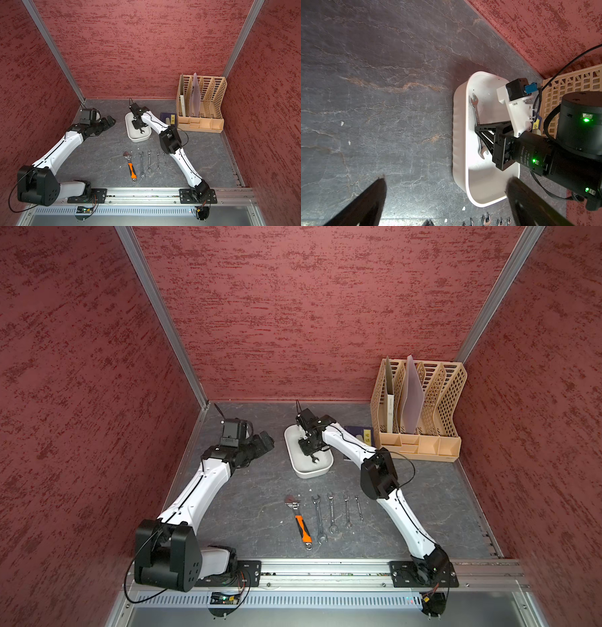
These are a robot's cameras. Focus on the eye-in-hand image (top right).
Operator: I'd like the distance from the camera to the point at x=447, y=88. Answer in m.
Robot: 0.296
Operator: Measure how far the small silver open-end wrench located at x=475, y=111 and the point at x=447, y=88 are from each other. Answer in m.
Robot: 0.092
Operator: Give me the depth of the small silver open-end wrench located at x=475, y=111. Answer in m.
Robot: 0.330
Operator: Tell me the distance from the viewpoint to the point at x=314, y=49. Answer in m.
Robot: 0.175
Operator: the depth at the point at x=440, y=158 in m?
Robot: 0.272
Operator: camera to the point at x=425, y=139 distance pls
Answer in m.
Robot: 0.257
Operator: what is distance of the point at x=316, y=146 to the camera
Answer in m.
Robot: 0.169
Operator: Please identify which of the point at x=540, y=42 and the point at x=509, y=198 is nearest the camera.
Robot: point at x=509, y=198
